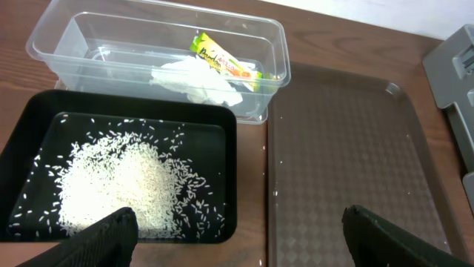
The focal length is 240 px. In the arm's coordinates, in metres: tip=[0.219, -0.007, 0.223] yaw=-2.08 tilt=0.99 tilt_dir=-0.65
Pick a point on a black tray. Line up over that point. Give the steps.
Black tray: at (43, 136)
Spot straight below the gripper: (198, 254)
Offset right in the image: about -0.221 m
Offset up in the image: about 0.138 m
Image right, in the arm's axes = (cos(yaw), sin(yaw)) = (cos(-2.08), sin(-2.08)) = (-0.487, -0.873)
Image up, in the arm's axes = (-sin(yaw), cos(yaw)) = (0.873, -0.487)
Move = offset right * image right + offset up * image up = -0.221 * (-0.487, -0.873) + 0.138 * (0.873, -0.487) = (0.228, 0.126) m
Goal = tip + move = (0.219, -0.007) + (0.228, 0.126) = (0.447, 0.119) m
Distance to move = sqrt(0.228^2 + 0.126^2) = 0.260 m
Lined up before the move (within 0.02 m)? 0.260 >= 0.02, so no
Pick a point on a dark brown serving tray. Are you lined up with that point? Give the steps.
Dark brown serving tray: at (349, 156)
Spot straight below the gripper: (198, 254)
Offset right in the image: about 0.238 m
Offset up in the image: about 0.151 m
Image right, in the arm's axes = (cos(yaw), sin(yaw)) = (cos(-2.08), sin(-2.08)) = (-0.487, -0.873)
Image up, in the arm's axes = (-sin(yaw), cos(yaw)) = (0.873, -0.487)
Move = offset right * image right + offset up * image up = 0.238 * (-0.487, -0.873) + 0.151 * (0.873, -0.487) = (0.016, -0.281) m
Goal = tip + move = (0.219, -0.007) + (0.016, -0.281) = (0.235, -0.288) m
Distance to move = sqrt(0.016^2 + (-0.281)^2) = 0.281 m
Lined up (within 0.02 m)? 0.281 >= 0.02, so no
